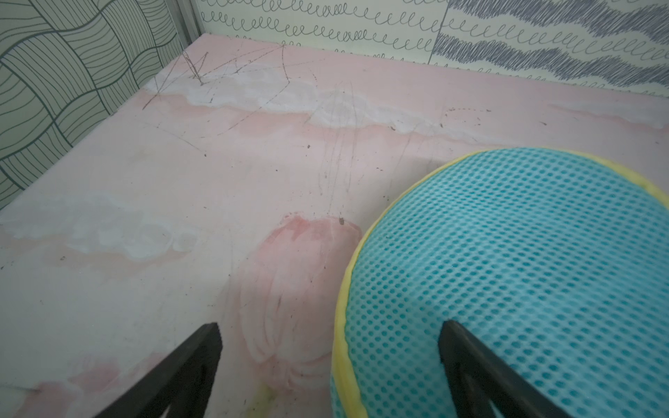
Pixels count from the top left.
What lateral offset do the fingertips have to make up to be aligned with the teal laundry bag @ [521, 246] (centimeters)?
8.6 centimeters to the right
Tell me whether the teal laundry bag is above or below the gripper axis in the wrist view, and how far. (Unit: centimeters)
2.5 centimeters up
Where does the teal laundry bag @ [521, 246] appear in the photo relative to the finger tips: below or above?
above
